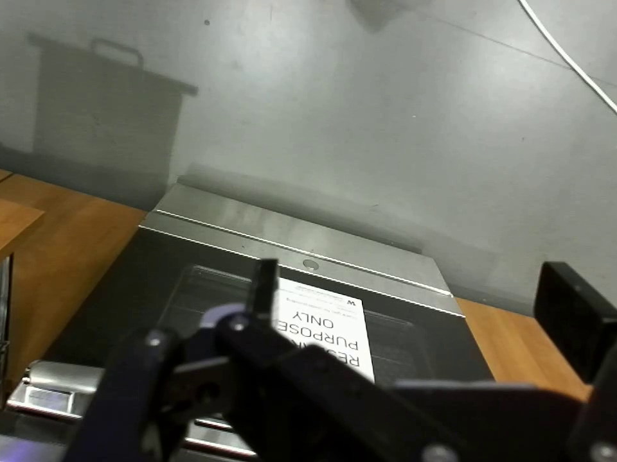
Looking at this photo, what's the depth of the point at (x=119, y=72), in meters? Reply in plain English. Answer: The z-distance from the camera to the point at (x=119, y=72) is 1.195m.
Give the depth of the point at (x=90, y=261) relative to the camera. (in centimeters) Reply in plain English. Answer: The range from the camera to the point at (x=90, y=261) is 99.5cm.
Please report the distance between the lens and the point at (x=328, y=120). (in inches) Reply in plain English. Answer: Relative to the camera, the point at (x=328, y=120) sits at a depth of 49.0in.
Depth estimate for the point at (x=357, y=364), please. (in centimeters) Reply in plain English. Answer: The point at (x=357, y=364) lies at roughly 81.1cm from the camera.
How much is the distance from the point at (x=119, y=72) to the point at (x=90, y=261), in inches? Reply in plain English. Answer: The actual distance between the point at (x=119, y=72) and the point at (x=90, y=261) is close to 19.8in.
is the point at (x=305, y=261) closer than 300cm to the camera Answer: Yes
